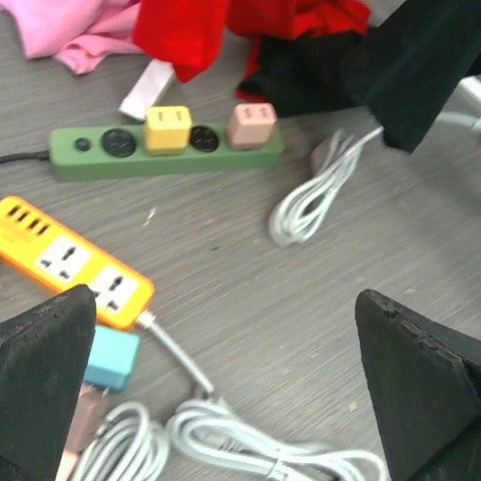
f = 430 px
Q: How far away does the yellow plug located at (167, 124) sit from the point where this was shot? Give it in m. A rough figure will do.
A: 0.40m
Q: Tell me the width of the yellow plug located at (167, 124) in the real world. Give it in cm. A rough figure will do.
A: 4cm
